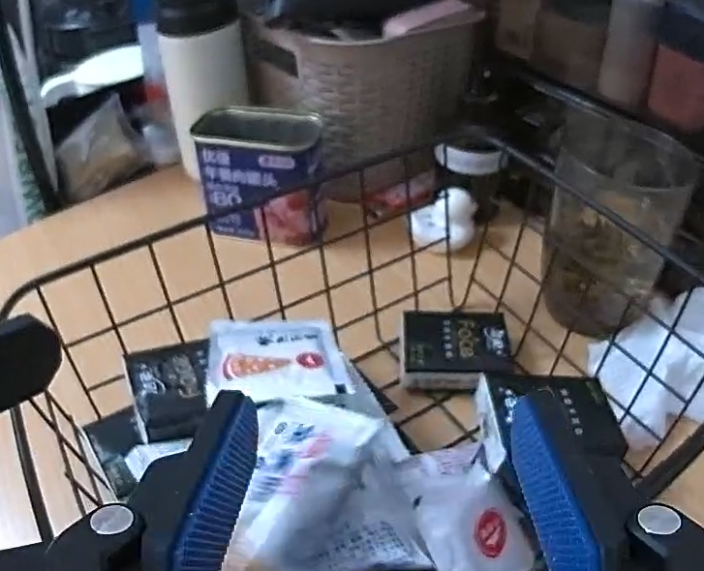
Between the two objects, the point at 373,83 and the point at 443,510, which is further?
the point at 373,83

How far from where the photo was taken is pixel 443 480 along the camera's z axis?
0.817 ft

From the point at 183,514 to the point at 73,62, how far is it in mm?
933

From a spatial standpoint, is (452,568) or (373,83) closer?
(452,568)

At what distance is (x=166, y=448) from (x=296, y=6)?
29.0 cm

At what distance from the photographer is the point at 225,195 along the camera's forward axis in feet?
1.370

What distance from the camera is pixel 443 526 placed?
0.220m

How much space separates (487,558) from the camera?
219 mm

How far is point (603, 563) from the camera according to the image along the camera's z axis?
0.227 ft

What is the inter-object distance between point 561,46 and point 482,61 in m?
0.068

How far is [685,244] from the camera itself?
355 millimetres

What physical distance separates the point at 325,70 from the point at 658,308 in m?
0.278

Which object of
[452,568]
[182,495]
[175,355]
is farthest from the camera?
[175,355]

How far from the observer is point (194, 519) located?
0.272ft

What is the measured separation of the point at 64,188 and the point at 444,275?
0.374 m

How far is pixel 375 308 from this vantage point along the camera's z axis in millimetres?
356

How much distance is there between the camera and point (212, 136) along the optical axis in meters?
0.391

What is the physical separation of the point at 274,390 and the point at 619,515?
192 mm

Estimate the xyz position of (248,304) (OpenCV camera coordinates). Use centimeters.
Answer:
(-7.0, 1.3, 39.7)

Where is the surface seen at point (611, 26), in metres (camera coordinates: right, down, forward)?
(0.167, -0.167, 0.334)

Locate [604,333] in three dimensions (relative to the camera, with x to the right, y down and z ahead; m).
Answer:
(0.159, 0.032, 0.353)

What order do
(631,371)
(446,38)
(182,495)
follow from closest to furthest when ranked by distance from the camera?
(182,495), (631,371), (446,38)

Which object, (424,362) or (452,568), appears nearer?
(452,568)
